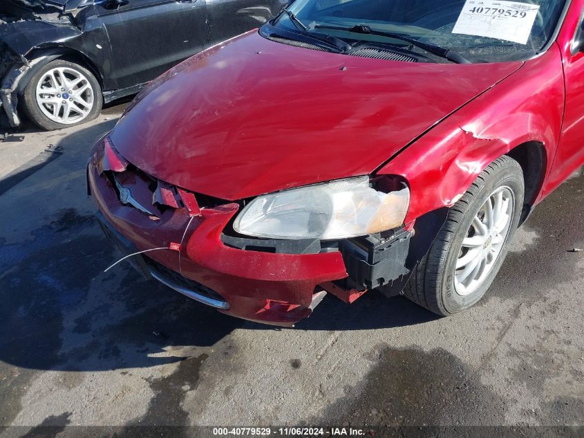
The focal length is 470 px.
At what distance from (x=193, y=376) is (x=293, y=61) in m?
1.60

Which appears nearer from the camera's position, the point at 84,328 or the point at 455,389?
the point at 455,389

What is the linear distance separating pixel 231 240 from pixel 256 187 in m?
0.22

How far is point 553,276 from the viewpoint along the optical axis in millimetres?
2590

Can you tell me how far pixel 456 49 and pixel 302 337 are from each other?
1.56 metres

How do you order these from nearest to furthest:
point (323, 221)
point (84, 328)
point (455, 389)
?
point (323, 221)
point (455, 389)
point (84, 328)

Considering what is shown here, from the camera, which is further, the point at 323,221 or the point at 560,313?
the point at 560,313

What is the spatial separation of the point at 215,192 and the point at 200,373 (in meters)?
0.90

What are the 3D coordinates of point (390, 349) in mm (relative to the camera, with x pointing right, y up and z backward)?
(465, -615, -2234)

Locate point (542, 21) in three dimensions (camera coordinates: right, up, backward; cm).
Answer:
(117, 93, -222)

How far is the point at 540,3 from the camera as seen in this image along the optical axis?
7.45ft

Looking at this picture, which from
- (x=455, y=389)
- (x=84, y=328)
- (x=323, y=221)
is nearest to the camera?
(x=323, y=221)

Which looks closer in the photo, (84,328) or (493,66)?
(493,66)

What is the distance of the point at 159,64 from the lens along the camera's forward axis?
5.14 m

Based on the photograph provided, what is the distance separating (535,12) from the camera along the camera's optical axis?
2.25m

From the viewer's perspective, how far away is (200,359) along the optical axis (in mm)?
2250

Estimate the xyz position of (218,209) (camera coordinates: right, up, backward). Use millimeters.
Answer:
(-275, 36, -1785)

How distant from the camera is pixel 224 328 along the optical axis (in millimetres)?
2412

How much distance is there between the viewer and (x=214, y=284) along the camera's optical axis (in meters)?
1.83

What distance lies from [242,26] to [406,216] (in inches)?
183

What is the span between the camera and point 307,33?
8.79 ft

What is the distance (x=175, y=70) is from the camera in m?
2.78

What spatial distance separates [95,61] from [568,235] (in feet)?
14.5
